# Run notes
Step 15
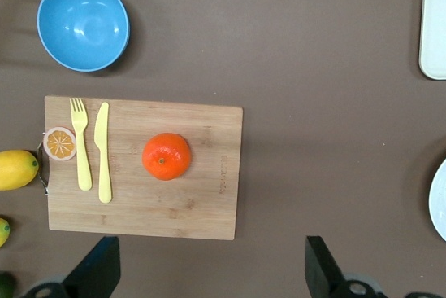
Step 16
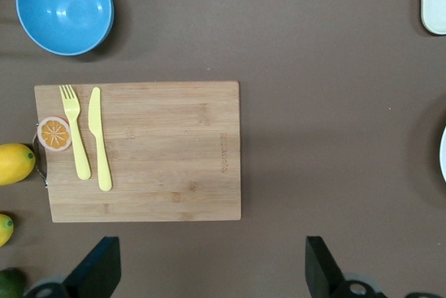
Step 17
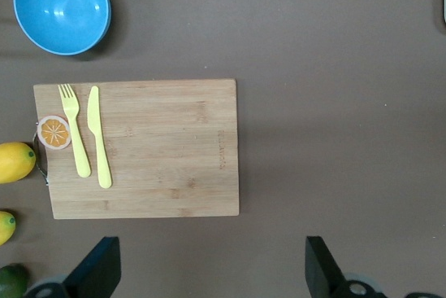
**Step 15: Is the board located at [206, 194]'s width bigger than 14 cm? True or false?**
true

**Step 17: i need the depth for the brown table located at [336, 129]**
54.0 cm

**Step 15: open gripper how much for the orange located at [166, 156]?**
7.5 cm

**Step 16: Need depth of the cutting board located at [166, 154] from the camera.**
52.6 cm

